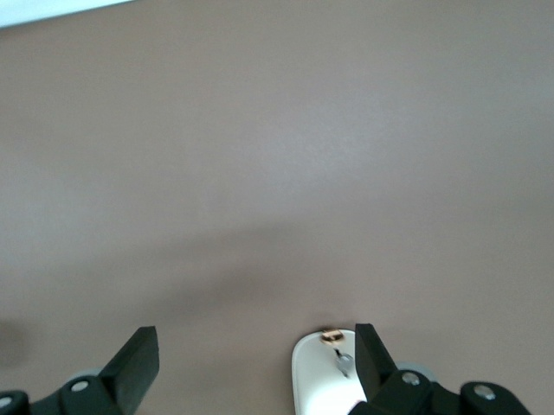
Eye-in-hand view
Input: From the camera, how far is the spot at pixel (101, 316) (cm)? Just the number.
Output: 59.0
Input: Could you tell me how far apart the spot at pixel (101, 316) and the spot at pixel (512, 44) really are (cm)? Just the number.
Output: 84.5
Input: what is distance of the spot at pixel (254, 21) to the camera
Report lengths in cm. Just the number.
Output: 54.7
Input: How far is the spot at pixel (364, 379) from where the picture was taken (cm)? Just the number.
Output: 13.4
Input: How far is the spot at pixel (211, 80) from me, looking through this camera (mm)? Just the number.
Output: 556
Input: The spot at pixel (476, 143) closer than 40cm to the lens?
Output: nope
